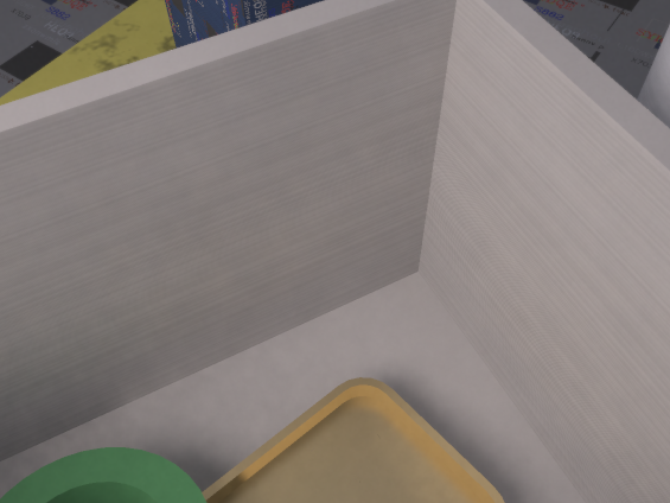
(1) What depth does the camera see pixel <318, 449> at?
Solution: 0.385 metres.
(2) Let me know the depth of pixel <7, 329>.
Solution: 0.321 metres.
(3) Between pixel <36, 5> and pixel <170, 457>, which is nearer the lens?
Solution: Pixel <170, 457>.
